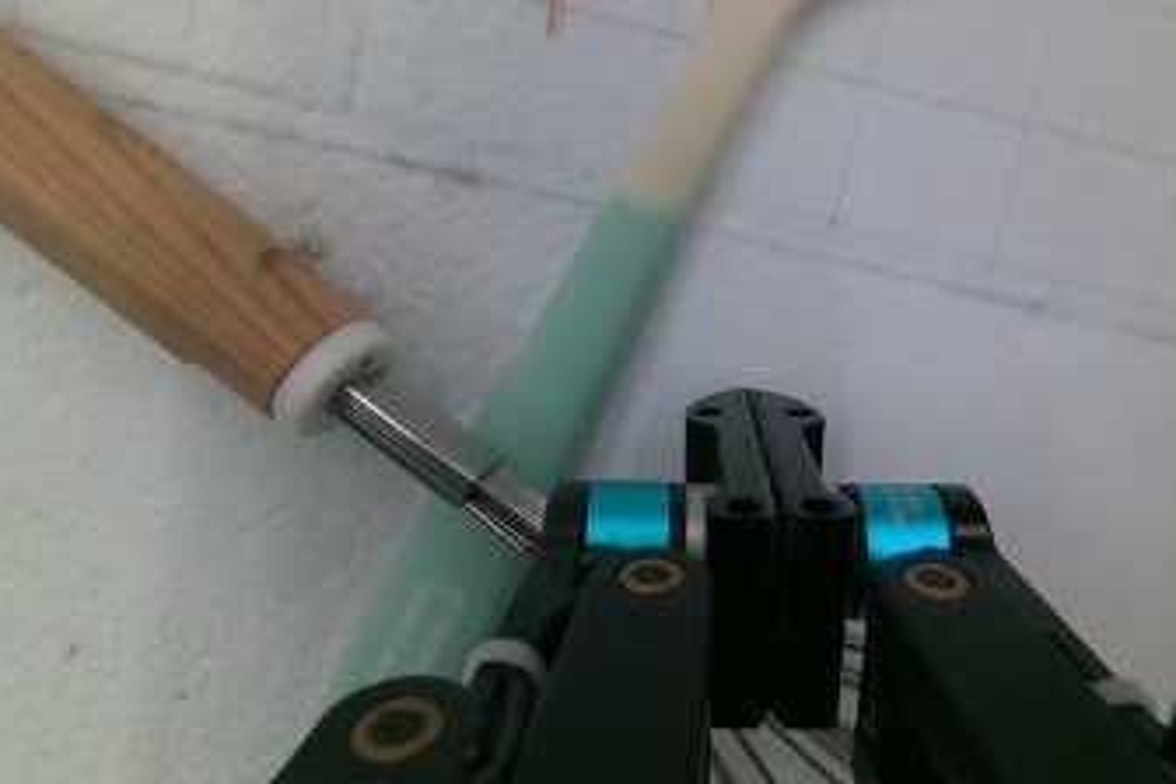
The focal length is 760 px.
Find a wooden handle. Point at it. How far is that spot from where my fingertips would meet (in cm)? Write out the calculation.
Where the fingertips would meet: pixel (737, 469), depth ≈ 11.4 cm
Wooden handle: pixel (47, 162), depth ≈ 9.5 cm
Ahead = object depth − fingertip depth = 9.5 − 11.4 = -1.9 cm
Right of the fingertips ≈ -8.9 cm
Down from the fingertips ≈ -4.0 cm
Straight-line distance = √(ahead² + right² + down²) = √((-1.9)² + (-8.9)² + (-4.0)²) = 9.9 cm
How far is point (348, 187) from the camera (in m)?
0.111
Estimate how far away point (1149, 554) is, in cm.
12.1
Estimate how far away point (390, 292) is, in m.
0.113
